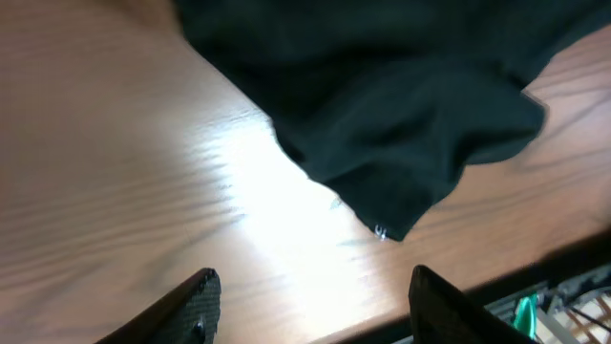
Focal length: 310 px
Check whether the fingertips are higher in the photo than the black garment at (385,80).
no
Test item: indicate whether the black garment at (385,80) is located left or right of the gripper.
right
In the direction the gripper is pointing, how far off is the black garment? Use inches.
4
